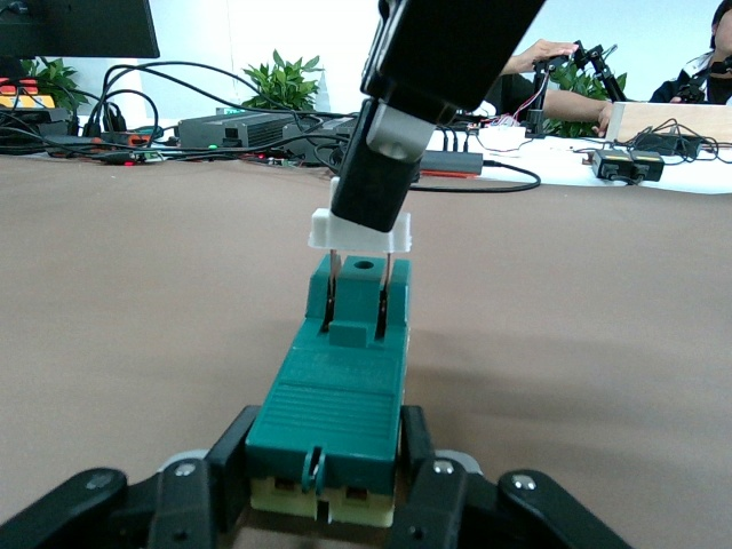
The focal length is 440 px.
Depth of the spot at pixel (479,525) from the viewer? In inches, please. 4 inches.
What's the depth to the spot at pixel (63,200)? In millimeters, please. It's about 455 millimeters away.
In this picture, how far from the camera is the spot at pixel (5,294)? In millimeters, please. 266 millimeters or so.
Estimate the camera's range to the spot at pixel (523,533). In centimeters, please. 10 centimeters, roughly.
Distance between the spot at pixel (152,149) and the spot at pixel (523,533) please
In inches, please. I get 27 inches.
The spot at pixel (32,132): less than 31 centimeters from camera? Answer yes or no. No.
